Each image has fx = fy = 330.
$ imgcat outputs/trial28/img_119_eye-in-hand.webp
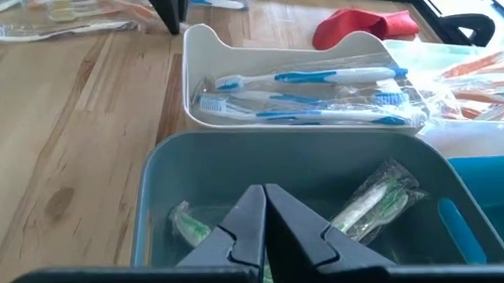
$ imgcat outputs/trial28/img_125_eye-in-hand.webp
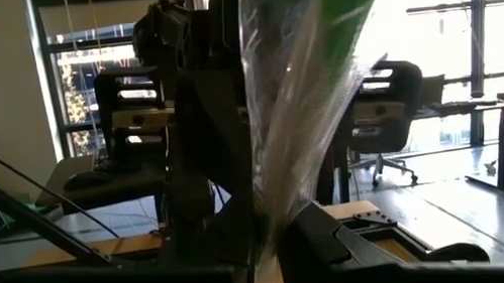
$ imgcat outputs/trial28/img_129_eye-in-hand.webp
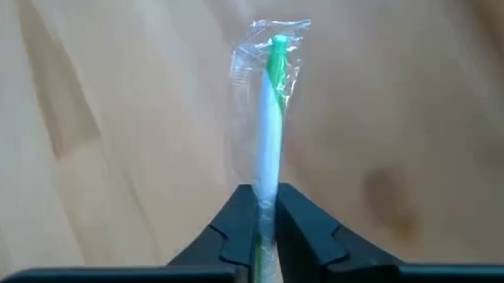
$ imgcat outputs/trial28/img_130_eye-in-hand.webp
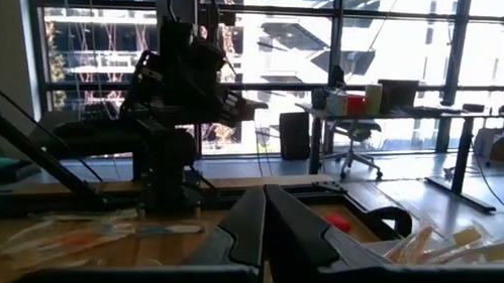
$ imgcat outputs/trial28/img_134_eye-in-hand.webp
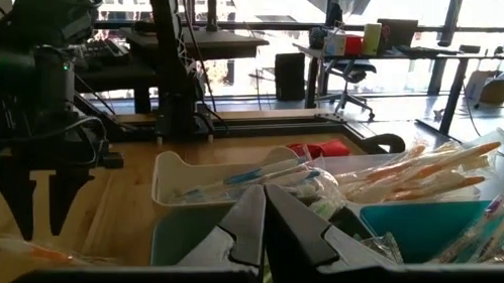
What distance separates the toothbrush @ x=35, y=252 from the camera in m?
0.368

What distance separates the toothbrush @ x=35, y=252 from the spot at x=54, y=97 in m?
0.183

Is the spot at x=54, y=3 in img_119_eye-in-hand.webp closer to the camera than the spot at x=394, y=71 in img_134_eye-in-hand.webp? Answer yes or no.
yes

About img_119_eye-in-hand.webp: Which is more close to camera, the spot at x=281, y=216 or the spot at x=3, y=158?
spot at x=281, y=216

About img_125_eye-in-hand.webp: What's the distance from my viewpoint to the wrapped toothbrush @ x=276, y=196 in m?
0.086

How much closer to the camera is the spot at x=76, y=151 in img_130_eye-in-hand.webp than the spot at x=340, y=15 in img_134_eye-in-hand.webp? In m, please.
2.396

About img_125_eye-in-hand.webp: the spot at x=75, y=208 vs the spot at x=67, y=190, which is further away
spot at x=67, y=190

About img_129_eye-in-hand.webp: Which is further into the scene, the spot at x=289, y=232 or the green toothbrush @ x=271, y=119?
green toothbrush @ x=271, y=119

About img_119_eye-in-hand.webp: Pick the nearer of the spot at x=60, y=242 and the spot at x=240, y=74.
spot at x=60, y=242

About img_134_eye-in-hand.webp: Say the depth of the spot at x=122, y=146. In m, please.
0.654

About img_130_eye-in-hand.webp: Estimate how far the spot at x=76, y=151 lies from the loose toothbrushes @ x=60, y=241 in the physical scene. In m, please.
0.482

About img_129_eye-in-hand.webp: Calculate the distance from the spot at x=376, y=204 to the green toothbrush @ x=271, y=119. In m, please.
0.078

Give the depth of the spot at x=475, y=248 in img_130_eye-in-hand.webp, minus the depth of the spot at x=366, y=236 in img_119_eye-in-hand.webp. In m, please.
0.147

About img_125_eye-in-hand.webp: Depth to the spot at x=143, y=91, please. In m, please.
0.190

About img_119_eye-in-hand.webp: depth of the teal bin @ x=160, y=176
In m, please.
0.213

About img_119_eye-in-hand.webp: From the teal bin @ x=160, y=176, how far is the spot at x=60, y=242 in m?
0.096

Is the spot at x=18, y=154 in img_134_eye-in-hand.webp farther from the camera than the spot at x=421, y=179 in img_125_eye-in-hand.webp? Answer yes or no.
no

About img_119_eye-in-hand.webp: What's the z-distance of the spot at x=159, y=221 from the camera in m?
0.232

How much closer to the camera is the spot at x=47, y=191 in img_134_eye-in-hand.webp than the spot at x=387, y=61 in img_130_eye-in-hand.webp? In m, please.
3.190

